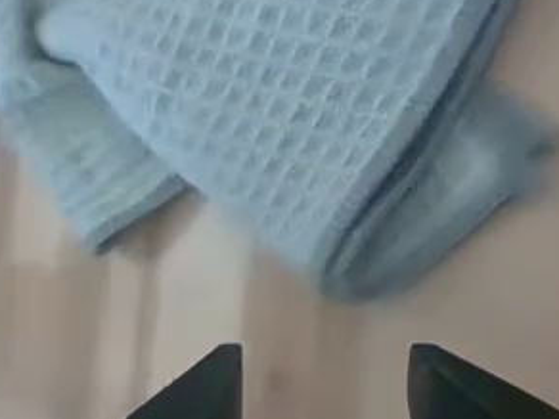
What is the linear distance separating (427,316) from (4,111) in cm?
16.2

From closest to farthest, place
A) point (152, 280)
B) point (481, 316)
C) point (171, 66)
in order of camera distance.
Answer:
point (481, 316) < point (171, 66) < point (152, 280)

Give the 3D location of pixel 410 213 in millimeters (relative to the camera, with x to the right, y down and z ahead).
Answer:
(32, 1, 150)

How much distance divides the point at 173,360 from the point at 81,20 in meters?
0.11

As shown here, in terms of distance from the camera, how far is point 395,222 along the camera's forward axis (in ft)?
0.50

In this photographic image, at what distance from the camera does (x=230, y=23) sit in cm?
16.6

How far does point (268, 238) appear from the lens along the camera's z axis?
6.36 inches

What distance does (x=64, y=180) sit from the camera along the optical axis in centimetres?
21.3

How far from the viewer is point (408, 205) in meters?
0.15

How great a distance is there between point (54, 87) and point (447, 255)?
0.14m

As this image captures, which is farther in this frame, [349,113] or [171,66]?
[171,66]

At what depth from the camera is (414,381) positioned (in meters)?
0.10

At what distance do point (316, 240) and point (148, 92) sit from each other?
65 mm

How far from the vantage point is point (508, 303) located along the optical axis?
0.14 metres

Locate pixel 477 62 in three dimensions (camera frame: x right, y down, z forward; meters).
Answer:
(0.046, -0.034, 0.148)

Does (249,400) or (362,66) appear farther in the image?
(249,400)

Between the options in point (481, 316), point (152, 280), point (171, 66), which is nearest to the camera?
point (481, 316)

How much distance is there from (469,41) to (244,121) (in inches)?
2.29

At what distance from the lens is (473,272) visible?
0.15 m

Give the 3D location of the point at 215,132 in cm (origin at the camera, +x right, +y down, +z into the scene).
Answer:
(-1.7, -2.0, 16.8)

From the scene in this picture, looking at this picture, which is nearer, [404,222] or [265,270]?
[404,222]

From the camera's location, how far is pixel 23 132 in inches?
8.62

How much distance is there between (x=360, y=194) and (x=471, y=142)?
2.9 cm
